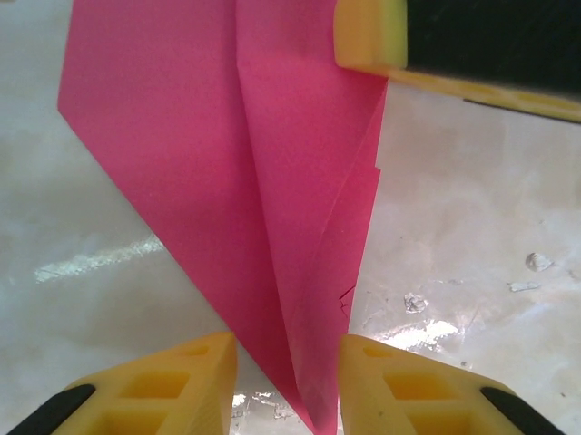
end effector tip to the magenta paper plane @ 273,181 distance:
5 cm
